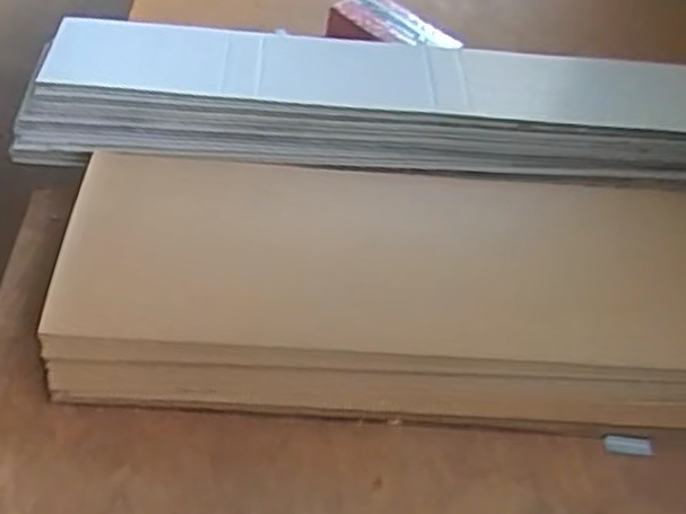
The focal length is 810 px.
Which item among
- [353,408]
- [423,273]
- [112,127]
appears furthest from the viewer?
[112,127]

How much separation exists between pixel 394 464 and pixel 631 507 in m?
0.17

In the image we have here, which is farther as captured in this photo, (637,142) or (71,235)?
(637,142)

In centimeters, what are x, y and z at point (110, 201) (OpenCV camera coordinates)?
(-19.0, -4.5, 65.3)

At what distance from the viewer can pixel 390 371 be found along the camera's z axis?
596 mm

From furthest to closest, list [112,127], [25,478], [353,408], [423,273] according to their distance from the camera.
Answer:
[112,127] → [423,273] → [353,408] → [25,478]

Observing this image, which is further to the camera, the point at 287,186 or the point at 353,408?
the point at 287,186

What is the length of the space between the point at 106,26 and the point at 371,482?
51.3cm

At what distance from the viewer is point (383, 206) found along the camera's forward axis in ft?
2.27

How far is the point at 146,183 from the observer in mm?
674

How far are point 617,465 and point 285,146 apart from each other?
39.4 centimetres

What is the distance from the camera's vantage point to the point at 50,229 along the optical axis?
69.3 centimetres

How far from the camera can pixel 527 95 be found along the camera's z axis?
0.83 m

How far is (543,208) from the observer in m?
0.71

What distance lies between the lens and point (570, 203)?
715 mm

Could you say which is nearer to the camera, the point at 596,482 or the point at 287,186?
the point at 596,482

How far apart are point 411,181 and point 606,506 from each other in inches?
12.26

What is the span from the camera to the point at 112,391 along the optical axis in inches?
22.71

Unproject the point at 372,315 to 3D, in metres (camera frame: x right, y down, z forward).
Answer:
(0.022, 0.045, 0.627)

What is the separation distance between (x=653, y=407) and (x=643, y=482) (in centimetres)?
5.9

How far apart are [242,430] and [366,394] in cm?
9.4

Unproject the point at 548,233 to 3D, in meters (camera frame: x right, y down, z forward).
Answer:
(0.173, -0.020, 0.693)

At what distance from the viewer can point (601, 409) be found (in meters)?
0.62
